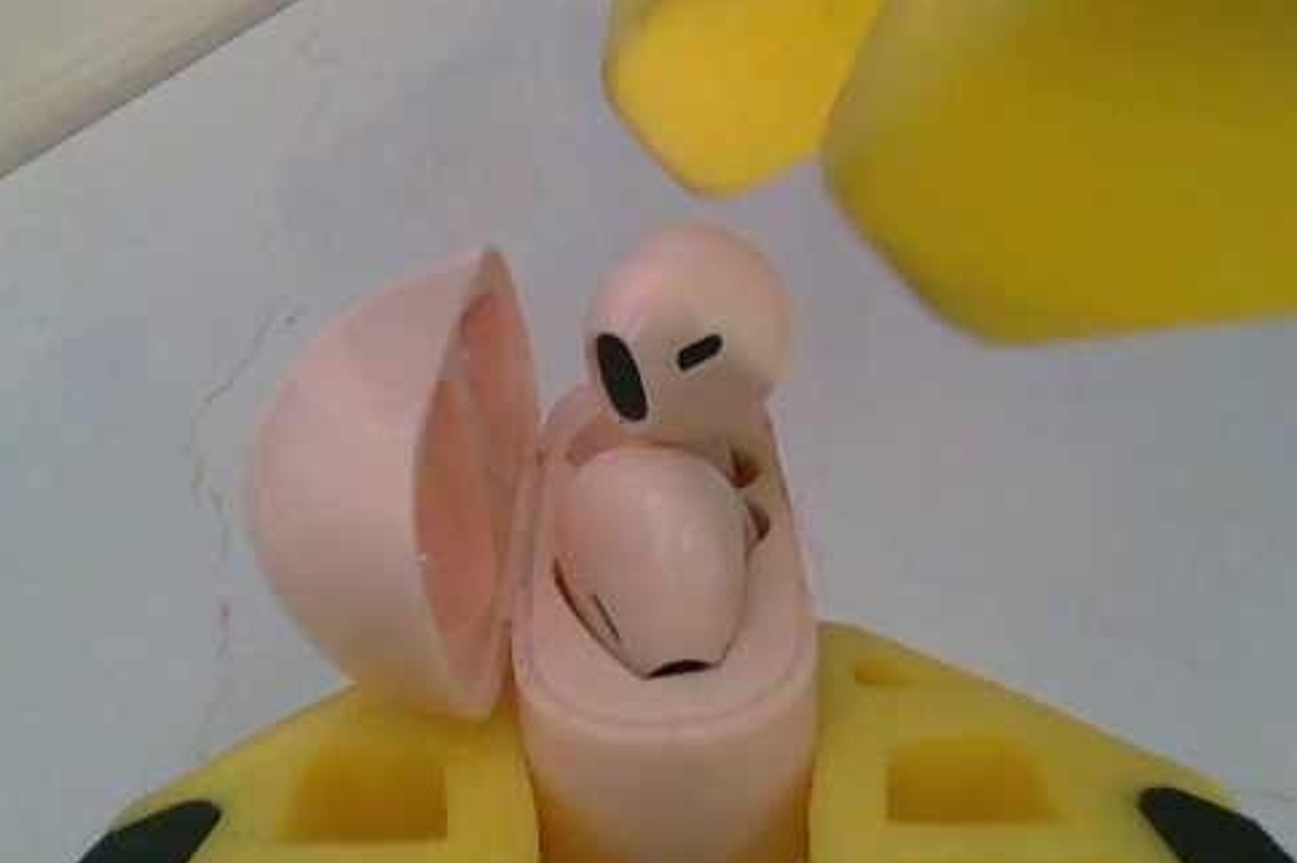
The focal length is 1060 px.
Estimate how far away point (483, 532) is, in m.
0.07
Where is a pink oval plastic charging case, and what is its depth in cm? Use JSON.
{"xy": [408, 481], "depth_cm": 6.1}
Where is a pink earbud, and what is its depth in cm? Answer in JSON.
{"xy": [652, 523], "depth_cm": 6.6}
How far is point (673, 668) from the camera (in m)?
0.07
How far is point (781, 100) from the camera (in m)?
0.09
